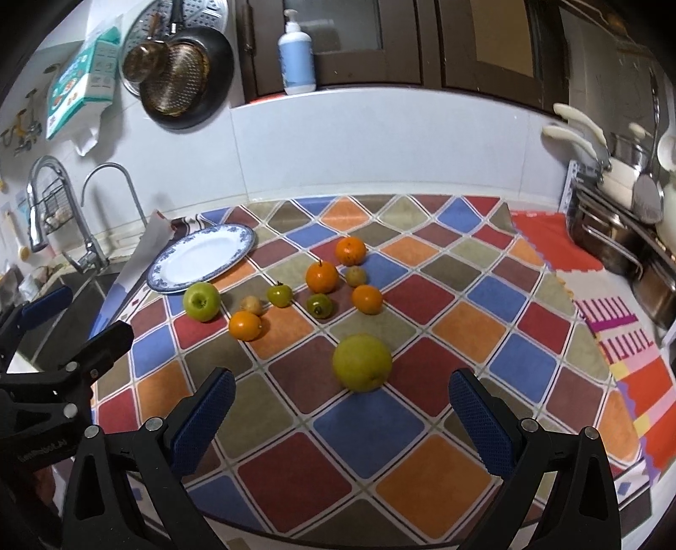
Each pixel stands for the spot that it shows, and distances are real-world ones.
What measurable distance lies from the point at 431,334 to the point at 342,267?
162mm

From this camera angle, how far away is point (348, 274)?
0.323 m

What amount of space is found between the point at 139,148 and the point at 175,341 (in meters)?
0.491

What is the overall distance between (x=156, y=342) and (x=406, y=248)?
389 mm

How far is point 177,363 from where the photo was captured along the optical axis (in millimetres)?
250

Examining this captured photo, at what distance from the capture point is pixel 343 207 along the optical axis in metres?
0.469

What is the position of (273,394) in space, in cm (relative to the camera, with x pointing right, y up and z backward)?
(-6.3, -9.6, -22.3)

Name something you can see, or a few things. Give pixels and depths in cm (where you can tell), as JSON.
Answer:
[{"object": "soap bottle", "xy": [296, 55]}, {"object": "rack", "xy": [574, 185]}, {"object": "yellow-green apple", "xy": [361, 362], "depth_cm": 19.9}]

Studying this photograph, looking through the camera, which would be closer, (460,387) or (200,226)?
(460,387)

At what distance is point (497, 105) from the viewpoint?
339 millimetres

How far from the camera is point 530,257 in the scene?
0.352m

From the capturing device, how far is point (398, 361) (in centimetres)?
24.3

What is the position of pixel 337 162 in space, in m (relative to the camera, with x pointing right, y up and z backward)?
(-0.008, 0.243, -0.452)

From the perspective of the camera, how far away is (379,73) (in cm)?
38.0

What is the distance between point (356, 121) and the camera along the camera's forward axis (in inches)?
15.63

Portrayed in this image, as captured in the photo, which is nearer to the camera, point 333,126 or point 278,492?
point 278,492

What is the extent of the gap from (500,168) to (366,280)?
39.0 centimetres

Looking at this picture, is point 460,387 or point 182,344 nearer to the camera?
point 460,387
